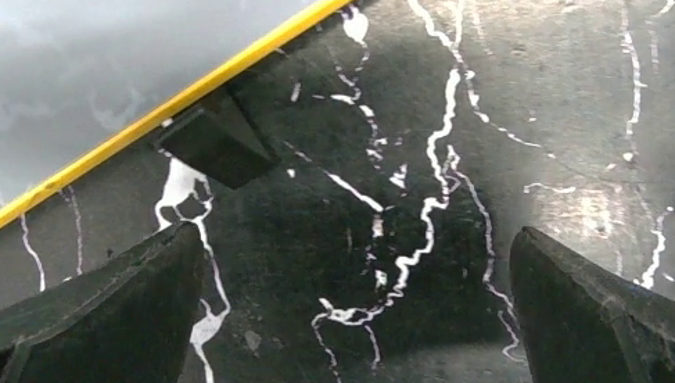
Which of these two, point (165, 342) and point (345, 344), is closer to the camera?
point (165, 342)

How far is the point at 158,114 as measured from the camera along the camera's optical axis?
0.16 meters

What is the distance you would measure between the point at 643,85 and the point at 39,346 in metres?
0.15

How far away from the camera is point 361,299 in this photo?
0.17 m

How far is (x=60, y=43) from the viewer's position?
0.17 meters

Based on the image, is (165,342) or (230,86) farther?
(230,86)

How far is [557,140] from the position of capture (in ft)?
0.51

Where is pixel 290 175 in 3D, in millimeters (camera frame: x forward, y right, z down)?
(166, -13, -4)

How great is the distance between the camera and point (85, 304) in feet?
0.31

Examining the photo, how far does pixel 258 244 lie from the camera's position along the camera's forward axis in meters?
0.17

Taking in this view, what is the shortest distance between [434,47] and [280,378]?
10.5cm

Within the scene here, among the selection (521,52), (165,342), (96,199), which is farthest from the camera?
(96,199)

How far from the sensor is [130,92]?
0.17m

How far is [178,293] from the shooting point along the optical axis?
13.3 cm

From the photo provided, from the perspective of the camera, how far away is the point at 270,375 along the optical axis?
0.18 m

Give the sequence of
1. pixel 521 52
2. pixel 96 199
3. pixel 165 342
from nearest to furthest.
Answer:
pixel 165 342 → pixel 521 52 → pixel 96 199

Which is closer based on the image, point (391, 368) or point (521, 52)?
point (521, 52)

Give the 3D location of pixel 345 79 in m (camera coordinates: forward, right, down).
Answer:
(0.159, 0.002, -0.030)

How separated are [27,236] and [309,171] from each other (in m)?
0.09

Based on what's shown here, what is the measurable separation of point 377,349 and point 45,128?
0.11 metres

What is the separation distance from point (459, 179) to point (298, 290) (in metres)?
0.06

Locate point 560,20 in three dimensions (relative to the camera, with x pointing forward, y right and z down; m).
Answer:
(0.150, 0.058, -0.044)
